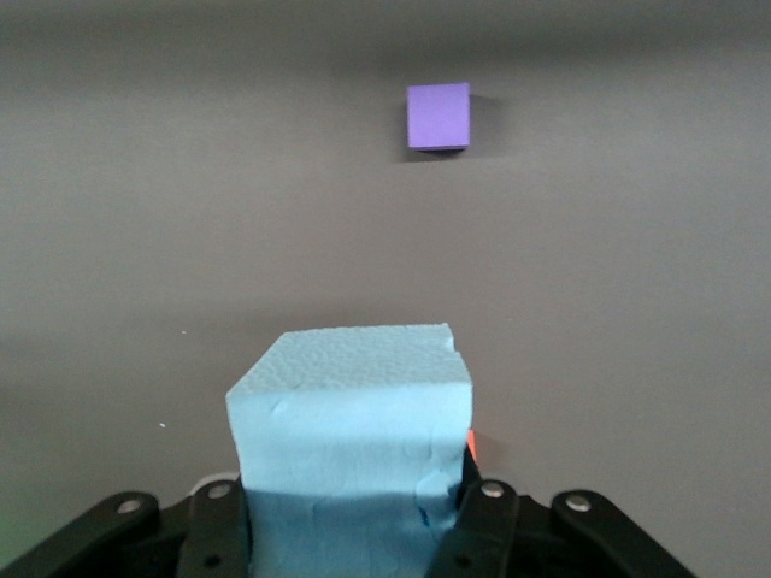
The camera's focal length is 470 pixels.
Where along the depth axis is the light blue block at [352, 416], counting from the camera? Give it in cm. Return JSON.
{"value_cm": 10.7}

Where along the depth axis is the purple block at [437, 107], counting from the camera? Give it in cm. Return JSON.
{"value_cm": 46.7}

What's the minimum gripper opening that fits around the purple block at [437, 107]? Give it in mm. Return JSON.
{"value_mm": 62}

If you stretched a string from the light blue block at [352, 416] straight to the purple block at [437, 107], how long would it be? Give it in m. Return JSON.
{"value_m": 0.423}

